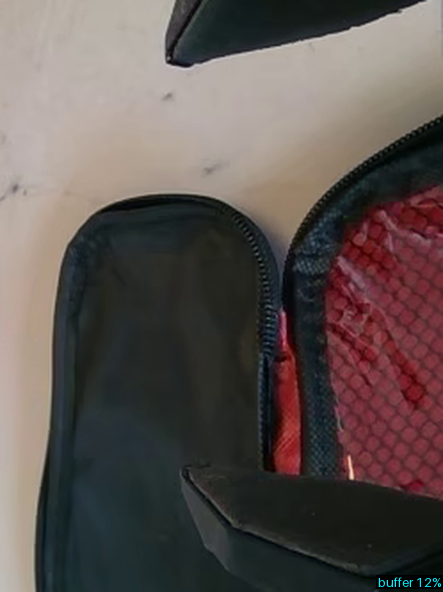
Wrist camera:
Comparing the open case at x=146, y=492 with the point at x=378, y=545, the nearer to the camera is the point at x=378, y=545.
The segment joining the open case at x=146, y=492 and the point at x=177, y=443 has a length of 2.4 cm.
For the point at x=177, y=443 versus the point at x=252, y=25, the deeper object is the point at x=177, y=443.
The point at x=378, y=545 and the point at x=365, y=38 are 14.1 cm apart.
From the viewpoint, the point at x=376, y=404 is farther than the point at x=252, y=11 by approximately 7.3 cm.
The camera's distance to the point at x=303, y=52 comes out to 19.6 cm.
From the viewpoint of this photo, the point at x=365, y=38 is 18.5 cm away.
